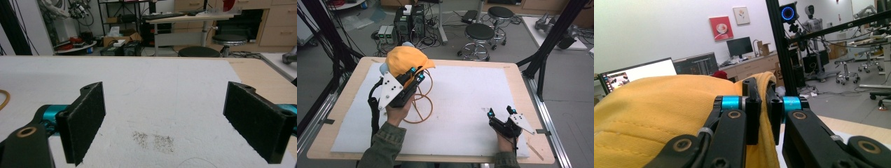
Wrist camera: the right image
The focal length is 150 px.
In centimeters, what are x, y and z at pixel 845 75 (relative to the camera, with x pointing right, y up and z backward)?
(191.8, 16.2, -280.5)

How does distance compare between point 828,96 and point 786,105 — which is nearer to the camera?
point 786,105

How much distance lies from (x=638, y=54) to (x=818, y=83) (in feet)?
11.284

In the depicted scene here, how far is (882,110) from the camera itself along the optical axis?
1625 millimetres

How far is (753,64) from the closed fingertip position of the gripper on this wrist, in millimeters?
3191

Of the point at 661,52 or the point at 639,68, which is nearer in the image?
the point at 639,68

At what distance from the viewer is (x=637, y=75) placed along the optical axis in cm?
148.0

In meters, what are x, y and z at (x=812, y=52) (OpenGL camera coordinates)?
(1.644, 0.745, -3.543)

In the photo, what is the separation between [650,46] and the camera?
2756 millimetres

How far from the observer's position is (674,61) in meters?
1.798

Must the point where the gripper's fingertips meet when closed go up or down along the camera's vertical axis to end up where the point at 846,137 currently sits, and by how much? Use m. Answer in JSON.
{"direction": "down", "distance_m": 0.165}

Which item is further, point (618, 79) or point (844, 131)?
point (618, 79)

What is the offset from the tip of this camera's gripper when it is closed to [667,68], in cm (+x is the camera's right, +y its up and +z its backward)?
(-82.8, 18.0, -154.8)

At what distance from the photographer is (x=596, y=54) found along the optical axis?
7.798 ft

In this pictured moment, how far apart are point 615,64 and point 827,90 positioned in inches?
141.10

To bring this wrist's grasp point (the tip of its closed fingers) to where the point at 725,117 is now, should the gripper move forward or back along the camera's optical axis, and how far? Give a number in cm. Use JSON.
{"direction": "back", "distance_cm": 4.3}

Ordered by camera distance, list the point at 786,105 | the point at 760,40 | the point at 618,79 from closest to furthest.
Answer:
1. the point at 786,105
2. the point at 618,79
3. the point at 760,40

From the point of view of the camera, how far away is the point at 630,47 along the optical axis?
2.599 metres

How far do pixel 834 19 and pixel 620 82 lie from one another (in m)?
5.826

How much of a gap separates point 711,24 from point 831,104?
9.238 ft

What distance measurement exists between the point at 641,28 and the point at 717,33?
146.7 cm

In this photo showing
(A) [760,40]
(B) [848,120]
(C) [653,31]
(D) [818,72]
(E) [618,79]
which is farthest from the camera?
(A) [760,40]

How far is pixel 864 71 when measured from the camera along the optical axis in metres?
2.989

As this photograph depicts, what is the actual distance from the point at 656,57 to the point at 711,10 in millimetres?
1566

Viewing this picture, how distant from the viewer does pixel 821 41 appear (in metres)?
3.699

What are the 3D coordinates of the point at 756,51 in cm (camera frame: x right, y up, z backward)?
(34.1, 81.9, -383.0)

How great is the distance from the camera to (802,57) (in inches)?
146.44
